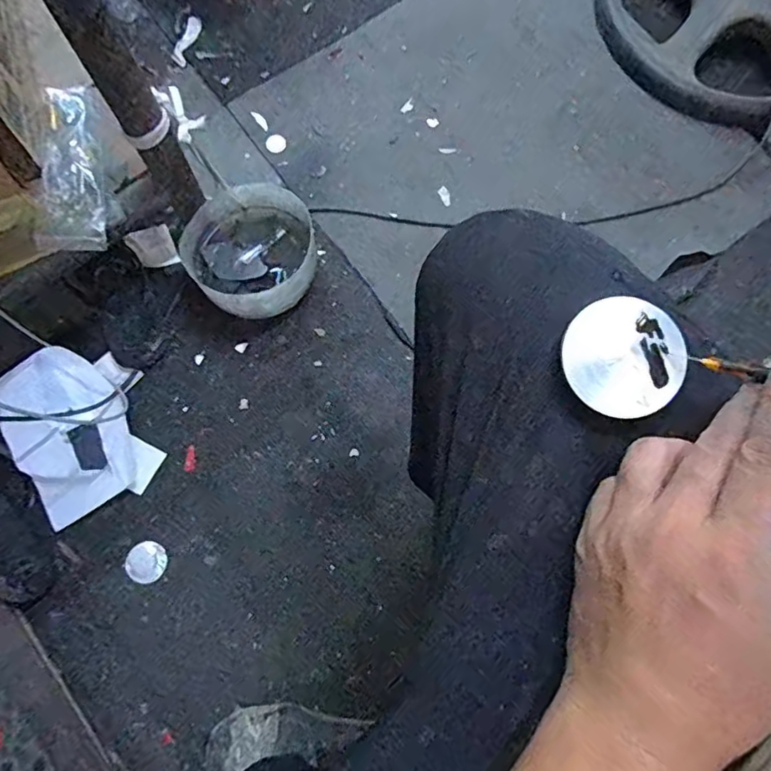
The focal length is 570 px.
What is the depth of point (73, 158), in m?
0.636
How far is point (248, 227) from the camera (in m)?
0.707
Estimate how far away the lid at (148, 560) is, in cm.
69.5
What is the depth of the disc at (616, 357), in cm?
27.5
